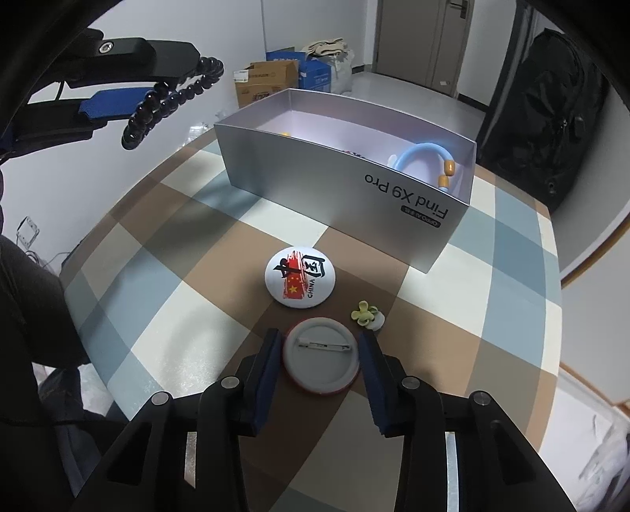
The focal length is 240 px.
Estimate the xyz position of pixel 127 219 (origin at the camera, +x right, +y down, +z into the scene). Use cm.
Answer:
(-19.1, -5.3, 17.8)

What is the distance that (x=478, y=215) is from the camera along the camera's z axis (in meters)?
0.183

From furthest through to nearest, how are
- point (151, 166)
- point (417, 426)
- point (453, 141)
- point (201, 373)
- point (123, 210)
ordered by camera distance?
1. point (151, 166)
2. point (123, 210)
3. point (453, 141)
4. point (201, 373)
5. point (417, 426)

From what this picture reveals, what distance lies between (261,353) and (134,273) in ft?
0.450

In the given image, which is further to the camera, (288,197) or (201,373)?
(288,197)

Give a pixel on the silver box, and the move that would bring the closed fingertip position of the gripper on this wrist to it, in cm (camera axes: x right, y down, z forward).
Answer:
(338, 189), offset (0.9, -8.7, 0.9)

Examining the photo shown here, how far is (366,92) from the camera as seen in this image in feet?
4.559

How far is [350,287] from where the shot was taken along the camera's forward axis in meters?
0.146

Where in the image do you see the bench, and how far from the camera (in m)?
[157, 354], 0.119 m

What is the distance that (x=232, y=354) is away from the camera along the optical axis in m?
0.123

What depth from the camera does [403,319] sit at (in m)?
0.135

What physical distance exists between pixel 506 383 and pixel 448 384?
0.152ft

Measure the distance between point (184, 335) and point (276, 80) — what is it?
109.7 cm

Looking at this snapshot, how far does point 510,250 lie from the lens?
0.533 feet

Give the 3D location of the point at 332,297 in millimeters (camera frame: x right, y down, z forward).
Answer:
(6, 15, 142)

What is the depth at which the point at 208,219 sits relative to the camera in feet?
0.577

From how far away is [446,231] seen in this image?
11.7cm

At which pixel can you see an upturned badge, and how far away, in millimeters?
(322, 354), 117 millimeters

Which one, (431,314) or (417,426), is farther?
(431,314)

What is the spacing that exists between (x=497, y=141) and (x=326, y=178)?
44.3cm
